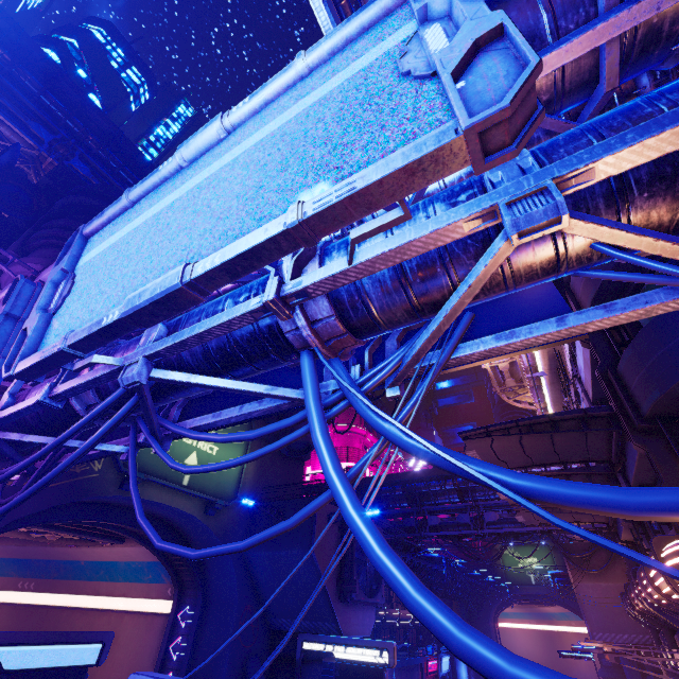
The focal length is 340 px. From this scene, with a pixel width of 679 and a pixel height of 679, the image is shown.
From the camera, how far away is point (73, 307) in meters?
5.14

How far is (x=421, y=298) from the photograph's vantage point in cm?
377

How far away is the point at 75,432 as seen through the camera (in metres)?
5.53

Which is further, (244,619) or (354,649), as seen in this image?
(244,619)

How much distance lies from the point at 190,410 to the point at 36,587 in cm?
3063

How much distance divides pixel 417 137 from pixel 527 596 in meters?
71.5

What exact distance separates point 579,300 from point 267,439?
2097 cm

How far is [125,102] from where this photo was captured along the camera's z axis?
73.5 meters

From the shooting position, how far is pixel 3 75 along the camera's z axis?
1220 inches

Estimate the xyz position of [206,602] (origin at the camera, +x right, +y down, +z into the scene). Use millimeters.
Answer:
(-7819, 15420, 19938)

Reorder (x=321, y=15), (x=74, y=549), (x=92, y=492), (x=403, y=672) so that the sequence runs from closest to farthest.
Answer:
(x=321, y=15) < (x=92, y=492) < (x=74, y=549) < (x=403, y=672)

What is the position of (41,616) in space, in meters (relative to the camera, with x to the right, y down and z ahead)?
(-21.11, 19.68, 24.08)

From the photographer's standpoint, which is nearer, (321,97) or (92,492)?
(321,97)

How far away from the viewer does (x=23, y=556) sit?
25.0 m

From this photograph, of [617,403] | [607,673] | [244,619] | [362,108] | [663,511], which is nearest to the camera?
[663,511]

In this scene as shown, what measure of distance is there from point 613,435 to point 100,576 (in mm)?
31807

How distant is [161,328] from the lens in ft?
16.6

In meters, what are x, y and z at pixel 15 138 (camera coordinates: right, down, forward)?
(-28.92, -17.94, 30.30)

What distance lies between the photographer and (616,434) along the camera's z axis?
366 inches

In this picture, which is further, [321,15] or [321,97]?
[321,15]

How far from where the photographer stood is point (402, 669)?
3588cm

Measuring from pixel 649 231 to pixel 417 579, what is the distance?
325 centimetres

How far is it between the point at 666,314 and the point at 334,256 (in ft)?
22.7
